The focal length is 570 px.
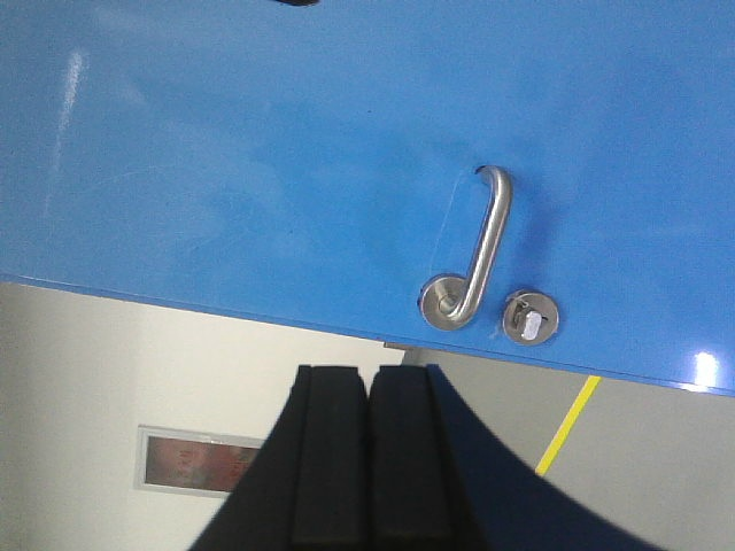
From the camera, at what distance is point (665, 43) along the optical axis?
0.434 m

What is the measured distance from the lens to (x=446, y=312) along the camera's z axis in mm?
475

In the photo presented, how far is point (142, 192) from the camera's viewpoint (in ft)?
1.475

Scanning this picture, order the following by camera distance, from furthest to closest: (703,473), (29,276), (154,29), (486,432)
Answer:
(703,473)
(29,276)
(154,29)
(486,432)

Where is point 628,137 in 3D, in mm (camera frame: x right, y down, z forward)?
(212, -98, 459)

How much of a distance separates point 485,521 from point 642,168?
465 millimetres

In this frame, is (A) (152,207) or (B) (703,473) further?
(B) (703,473)

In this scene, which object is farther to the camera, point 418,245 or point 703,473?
point 703,473

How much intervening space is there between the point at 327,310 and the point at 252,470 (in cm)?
40.4

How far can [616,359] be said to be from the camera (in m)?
0.529

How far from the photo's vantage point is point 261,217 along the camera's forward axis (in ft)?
1.517

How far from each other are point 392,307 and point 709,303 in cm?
29.2

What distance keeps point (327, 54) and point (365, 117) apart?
0.054 meters

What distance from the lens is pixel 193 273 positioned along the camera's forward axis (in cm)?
47.4

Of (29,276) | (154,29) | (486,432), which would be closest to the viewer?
(486,432)

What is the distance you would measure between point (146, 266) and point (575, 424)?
2.095m

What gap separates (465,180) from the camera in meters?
0.462

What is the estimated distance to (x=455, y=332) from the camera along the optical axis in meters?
0.501

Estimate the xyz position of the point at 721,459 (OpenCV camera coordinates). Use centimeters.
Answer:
(93.2, 52.6, 149.3)

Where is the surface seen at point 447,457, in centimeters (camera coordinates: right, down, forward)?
(1.2, 3.0, 8.6)

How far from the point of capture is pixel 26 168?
439 mm

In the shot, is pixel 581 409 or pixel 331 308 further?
pixel 581 409
